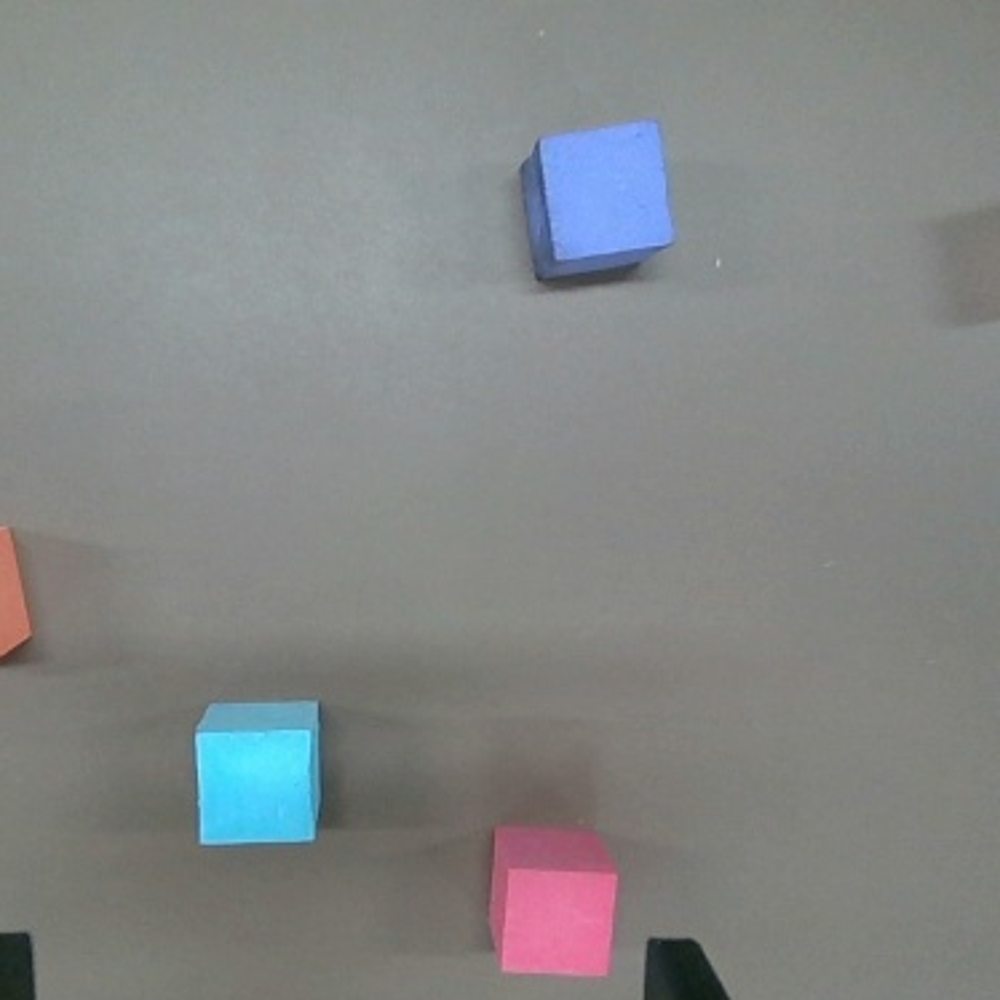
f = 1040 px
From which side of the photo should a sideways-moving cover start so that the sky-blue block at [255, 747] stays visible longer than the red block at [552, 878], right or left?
right
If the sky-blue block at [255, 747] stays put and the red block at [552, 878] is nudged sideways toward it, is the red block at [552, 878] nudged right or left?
left
